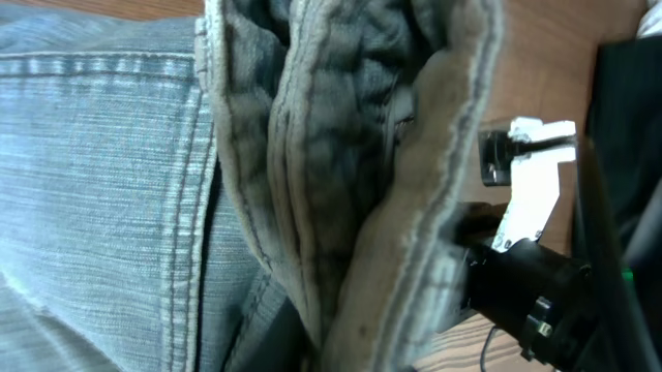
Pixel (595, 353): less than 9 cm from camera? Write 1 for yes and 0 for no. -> 0
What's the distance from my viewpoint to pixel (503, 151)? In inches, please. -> 7.2
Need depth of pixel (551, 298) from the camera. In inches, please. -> 6.6
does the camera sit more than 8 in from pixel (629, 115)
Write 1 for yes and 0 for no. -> 1
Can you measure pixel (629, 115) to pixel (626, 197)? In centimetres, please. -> 10.9
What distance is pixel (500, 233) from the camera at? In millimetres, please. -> 193
